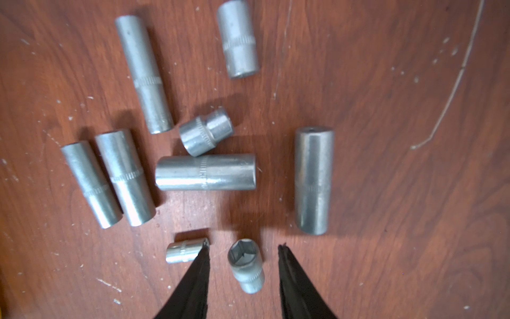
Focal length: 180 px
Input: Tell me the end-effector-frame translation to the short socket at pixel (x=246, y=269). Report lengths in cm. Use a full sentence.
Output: The TCP reaches the short socket at pixel (x=246, y=269) after a tool-frame translation of 0.1 cm to the left, 0.2 cm down and 0.4 cm back.
